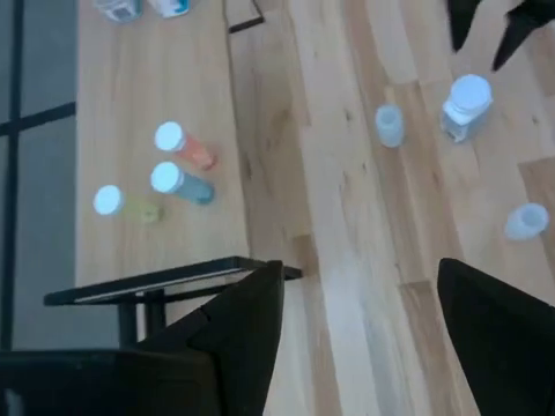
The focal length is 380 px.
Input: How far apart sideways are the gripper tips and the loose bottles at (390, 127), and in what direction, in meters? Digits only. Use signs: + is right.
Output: 0.064
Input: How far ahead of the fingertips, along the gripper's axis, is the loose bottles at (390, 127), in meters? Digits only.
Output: 0.350
